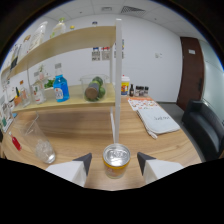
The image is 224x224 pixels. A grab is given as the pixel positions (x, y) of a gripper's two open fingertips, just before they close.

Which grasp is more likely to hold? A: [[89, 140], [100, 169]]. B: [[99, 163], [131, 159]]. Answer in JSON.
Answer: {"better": "B", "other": "slips"}

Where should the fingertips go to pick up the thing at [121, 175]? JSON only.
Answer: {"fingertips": [[98, 158], [133, 161]]}

